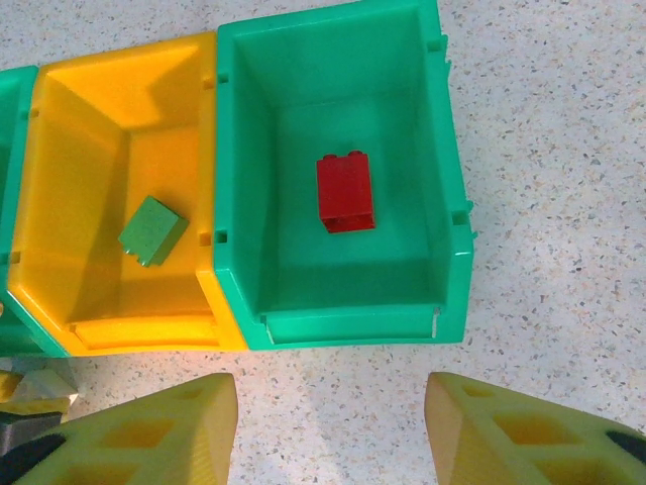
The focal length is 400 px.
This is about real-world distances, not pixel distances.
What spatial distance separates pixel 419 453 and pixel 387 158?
186mm

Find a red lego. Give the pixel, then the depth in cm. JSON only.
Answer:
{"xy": [345, 191], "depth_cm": 23.4}

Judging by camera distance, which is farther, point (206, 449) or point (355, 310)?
point (355, 310)

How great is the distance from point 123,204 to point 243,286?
0.15 metres

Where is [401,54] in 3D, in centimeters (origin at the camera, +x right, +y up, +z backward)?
(4.6, 11.5, -23.5)

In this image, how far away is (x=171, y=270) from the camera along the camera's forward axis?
0.920 feet

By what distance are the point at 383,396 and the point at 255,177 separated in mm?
153

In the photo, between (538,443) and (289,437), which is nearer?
(538,443)

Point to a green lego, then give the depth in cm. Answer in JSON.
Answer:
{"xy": [153, 231], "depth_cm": 27.3}

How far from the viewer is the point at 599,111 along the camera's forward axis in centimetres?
25.0

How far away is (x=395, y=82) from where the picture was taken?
262mm

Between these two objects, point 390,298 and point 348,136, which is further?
point 348,136

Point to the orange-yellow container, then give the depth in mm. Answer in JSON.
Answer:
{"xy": [60, 202], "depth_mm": 241}

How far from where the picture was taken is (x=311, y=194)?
10.73 inches

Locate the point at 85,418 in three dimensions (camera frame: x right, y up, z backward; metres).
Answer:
(-0.042, -0.030, -0.069)

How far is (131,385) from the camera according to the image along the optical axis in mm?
274

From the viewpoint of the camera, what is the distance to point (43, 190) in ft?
0.76

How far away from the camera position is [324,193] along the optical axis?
0.24 metres

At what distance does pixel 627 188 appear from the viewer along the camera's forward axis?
23.8 centimetres

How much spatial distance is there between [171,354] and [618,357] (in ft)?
0.91
